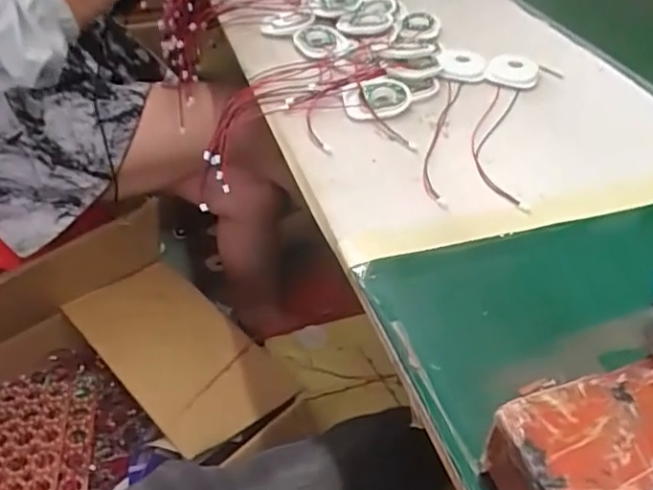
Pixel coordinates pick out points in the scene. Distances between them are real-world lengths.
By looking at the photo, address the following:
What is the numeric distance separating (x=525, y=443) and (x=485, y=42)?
556 millimetres

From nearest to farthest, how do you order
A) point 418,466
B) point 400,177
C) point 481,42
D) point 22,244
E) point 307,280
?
point 400,177 → point 418,466 → point 481,42 → point 22,244 → point 307,280

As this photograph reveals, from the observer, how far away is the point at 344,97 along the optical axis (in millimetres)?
544

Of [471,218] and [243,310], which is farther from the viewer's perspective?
[243,310]

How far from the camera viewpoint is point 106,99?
748 millimetres

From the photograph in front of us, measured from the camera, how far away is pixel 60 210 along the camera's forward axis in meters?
0.816

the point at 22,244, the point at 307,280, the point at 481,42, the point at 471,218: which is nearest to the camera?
the point at 471,218

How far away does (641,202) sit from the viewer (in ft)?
1.451

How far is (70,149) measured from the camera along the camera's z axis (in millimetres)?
752

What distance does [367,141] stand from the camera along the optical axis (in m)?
0.502

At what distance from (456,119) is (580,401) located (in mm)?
324

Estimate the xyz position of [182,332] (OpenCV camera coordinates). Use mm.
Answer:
(-207, 126, 887)

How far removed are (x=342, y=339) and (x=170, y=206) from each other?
485 millimetres

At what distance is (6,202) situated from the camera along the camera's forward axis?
78.8 centimetres

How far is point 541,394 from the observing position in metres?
0.268

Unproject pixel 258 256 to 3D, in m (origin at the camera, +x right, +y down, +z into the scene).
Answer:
(-0.117, 0.020, 1.056)

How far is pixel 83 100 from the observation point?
74.7 cm

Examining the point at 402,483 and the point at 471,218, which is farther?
the point at 402,483

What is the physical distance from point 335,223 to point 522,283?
12.9 centimetres

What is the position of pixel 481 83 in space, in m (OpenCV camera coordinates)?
(0.146, -0.153, 0.585)

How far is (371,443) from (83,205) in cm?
51.5

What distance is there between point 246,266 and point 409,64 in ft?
1.956

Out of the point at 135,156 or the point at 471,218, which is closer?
the point at 471,218
